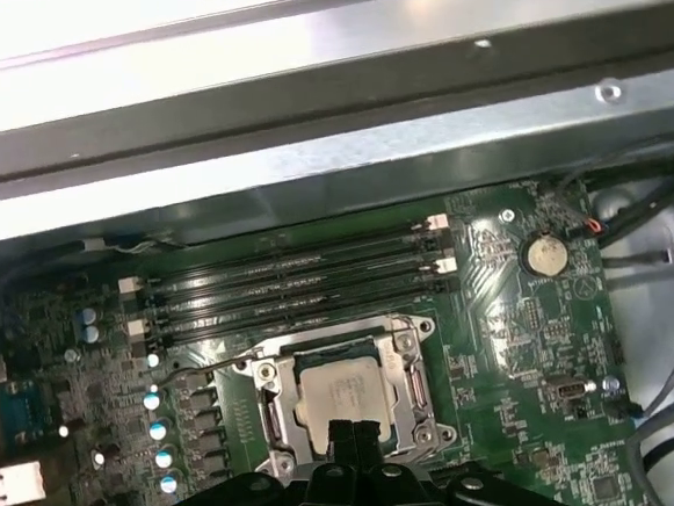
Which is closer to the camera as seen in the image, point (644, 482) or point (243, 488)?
point (243, 488)

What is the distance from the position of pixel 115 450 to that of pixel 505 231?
0.732 ft

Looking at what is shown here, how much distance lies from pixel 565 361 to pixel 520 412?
0.035 meters

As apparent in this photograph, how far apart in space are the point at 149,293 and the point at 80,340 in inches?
1.82

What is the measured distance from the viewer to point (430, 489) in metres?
0.108

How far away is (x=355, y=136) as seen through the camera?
0.273ft

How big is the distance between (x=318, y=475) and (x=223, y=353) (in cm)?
12.7

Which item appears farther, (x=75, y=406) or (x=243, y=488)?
(x=75, y=406)

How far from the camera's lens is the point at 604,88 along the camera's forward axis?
3.38 inches

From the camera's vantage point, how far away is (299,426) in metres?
0.219

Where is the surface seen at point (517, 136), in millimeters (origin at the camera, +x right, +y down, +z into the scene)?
(33, -21, 85)

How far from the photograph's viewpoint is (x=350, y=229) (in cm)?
23.0

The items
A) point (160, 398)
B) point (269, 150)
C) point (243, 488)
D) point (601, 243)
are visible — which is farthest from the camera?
point (601, 243)

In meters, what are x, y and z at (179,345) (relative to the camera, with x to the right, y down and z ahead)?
(-0.078, 0.046, 0.225)

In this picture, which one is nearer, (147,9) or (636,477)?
(636,477)

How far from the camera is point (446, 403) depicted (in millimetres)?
231

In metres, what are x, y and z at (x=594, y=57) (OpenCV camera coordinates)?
(0.046, -0.035, 0.085)

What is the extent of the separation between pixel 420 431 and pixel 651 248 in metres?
0.163

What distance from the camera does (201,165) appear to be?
82 millimetres

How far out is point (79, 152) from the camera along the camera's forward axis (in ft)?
0.260

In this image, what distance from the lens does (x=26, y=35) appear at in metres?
0.250

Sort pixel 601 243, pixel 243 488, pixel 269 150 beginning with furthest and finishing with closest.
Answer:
pixel 601 243 → pixel 243 488 → pixel 269 150

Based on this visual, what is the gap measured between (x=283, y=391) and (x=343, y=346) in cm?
3.6
